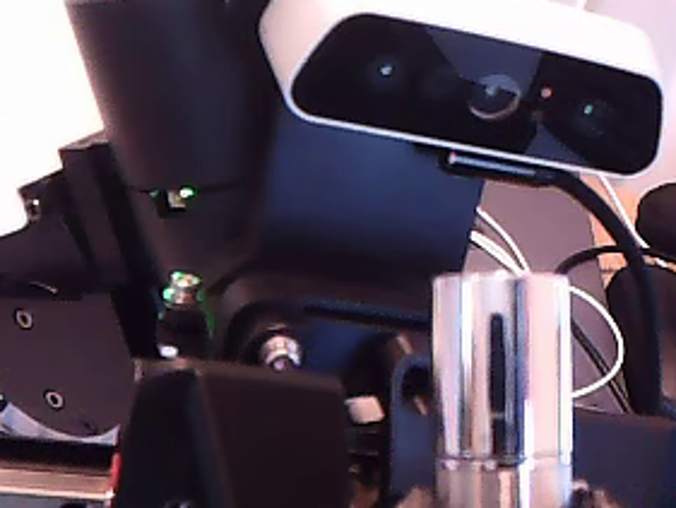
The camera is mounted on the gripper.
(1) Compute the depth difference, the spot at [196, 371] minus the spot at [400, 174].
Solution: -6.3 cm
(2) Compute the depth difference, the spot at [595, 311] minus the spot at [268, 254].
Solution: 55.3 cm
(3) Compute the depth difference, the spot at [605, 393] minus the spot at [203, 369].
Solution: 55.5 cm
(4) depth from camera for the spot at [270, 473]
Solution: 15.7 cm
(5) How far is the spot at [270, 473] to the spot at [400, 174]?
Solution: 8.3 cm
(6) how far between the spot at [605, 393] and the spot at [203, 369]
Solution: 59.4 cm
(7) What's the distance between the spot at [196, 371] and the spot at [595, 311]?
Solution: 65.6 cm
